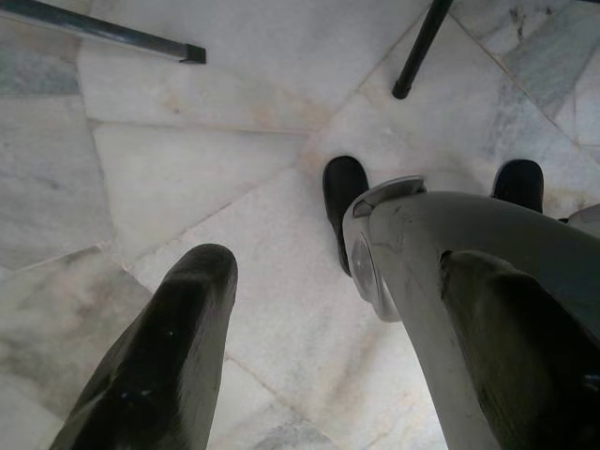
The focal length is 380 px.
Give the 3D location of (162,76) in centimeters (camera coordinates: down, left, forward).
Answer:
(-23.2, 22.0, 59.0)

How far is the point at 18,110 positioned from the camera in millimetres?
600

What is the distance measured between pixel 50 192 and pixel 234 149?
1.032ft

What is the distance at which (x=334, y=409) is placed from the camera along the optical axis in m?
0.681

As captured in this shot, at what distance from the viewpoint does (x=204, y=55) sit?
584mm

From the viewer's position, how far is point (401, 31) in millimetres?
576

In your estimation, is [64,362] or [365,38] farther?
[64,362]

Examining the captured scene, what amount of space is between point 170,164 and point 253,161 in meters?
0.135

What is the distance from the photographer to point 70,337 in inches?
26.27

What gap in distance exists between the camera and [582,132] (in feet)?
1.967

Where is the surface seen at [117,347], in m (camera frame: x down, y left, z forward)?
(0.020, 0.030, 0.062)

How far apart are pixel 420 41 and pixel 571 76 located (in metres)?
0.281

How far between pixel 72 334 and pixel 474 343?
751 millimetres

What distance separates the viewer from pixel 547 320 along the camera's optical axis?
6.6cm

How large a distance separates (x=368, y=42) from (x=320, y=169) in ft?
0.674

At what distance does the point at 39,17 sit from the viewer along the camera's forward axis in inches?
15.59

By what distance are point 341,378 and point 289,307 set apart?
0.159 metres

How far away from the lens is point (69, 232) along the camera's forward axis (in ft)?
2.077

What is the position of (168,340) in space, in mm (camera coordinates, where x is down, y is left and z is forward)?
(18, 21, 60)
